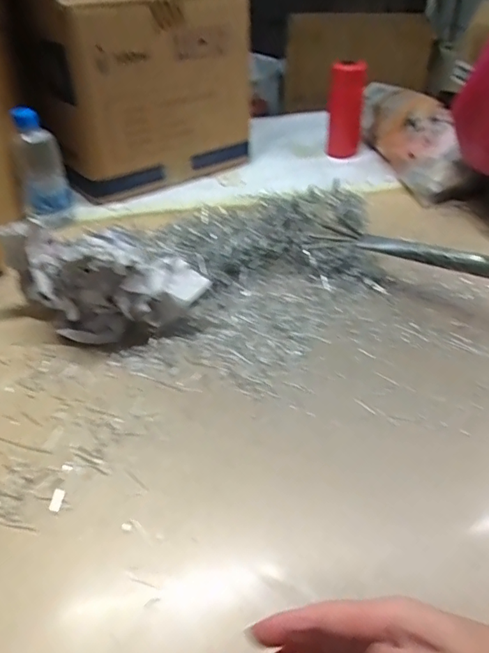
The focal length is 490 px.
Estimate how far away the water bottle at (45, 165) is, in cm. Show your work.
Edge pixels: (31, 108), (52, 225)
Real span: about 19.2 cm
Span in pixels = sqrt((52 - 31)^2 + (225 - 108)^2) = 119 px
Distance from the camera = focal length * real span / span in pixels = 490 * 19.2 / 119 = 79.1 cm
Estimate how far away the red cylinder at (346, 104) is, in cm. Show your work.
Edge pixels: (350, 61), (340, 159)
Real span: about 20.1 cm
Span in pixels = sqrt((350 - 340)^2 + (159 - 61)^2) = 99 px
Distance from the camera = focal length * real span / span in pixels = 490 * 20.1 / 99 = 99.5 cm
